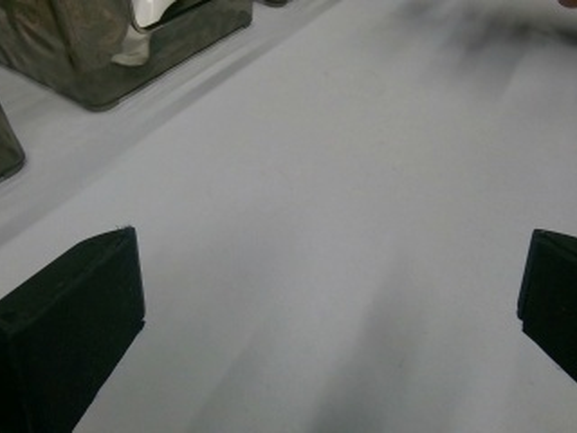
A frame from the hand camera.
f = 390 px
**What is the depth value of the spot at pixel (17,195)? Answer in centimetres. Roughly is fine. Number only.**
17

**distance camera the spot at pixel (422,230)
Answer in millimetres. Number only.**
182

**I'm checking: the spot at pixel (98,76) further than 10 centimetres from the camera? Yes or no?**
Yes.

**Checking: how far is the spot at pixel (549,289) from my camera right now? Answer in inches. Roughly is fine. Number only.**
3

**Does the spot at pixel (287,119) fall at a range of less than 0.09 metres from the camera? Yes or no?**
No.

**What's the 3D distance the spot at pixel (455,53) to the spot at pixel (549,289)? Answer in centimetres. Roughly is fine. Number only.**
27

